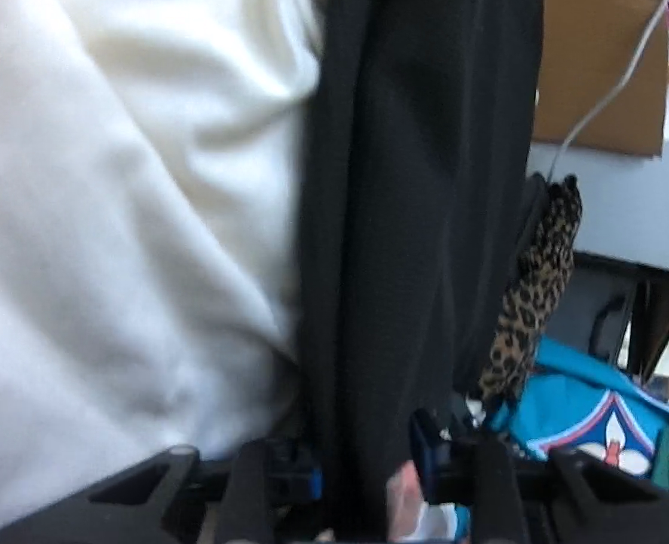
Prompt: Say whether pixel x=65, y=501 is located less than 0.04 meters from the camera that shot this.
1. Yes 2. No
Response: 2. No

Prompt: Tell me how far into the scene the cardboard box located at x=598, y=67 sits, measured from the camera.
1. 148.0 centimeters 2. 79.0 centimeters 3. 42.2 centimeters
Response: 3. 42.2 centimeters

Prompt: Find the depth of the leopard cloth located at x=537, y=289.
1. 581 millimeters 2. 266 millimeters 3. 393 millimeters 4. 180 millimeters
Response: 3. 393 millimeters

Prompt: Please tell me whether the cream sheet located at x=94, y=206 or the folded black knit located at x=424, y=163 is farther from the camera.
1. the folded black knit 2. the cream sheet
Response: 1. the folded black knit

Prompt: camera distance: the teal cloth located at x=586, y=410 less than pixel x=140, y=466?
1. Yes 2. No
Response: 2. No

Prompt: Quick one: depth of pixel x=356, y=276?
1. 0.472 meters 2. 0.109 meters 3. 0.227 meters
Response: 2. 0.109 meters

